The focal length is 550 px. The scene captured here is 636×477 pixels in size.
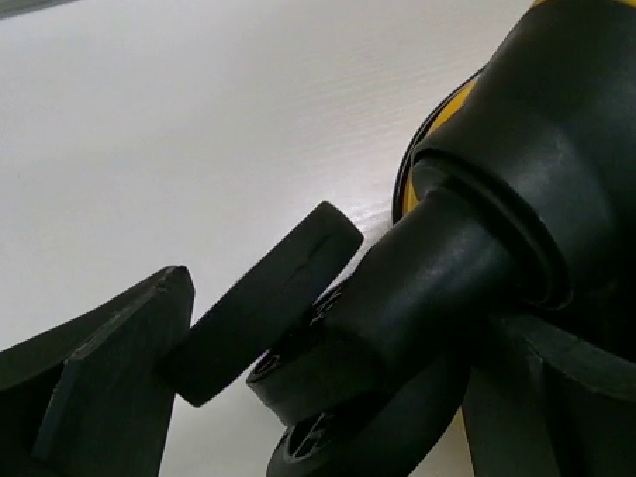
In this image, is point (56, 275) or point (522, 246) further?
point (56, 275)

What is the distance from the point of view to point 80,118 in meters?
0.325

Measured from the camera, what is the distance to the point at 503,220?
0.102 meters

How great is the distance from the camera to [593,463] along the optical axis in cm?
6.5

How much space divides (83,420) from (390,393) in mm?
54

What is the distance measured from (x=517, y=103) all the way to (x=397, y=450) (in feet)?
0.239

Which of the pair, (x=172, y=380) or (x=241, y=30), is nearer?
(x=172, y=380)

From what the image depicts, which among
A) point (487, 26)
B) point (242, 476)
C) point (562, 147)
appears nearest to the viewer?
point (562, 147)

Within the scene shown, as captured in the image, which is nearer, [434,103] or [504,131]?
[504,131]

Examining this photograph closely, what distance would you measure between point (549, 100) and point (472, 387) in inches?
2.50

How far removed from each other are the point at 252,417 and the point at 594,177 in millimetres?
233

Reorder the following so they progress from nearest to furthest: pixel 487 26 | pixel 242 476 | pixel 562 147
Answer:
pixel 562 147
pixel 242 476
pixel 487 26

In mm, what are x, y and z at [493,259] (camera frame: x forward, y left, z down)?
(105, -34, 4)

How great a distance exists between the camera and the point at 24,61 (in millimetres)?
333

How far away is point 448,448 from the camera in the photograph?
0.289m

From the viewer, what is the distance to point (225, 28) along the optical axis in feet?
1.132

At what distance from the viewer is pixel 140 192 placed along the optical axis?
1.037 ft

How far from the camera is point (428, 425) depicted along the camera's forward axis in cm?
11.2

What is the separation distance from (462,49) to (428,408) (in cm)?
29.3

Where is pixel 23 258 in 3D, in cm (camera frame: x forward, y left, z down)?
(30.4, 16.0, 1.1)

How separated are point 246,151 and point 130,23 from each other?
11.4 cm

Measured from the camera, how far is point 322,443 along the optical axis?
0.117 m

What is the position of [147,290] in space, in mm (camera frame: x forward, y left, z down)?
(127, 39, 12)
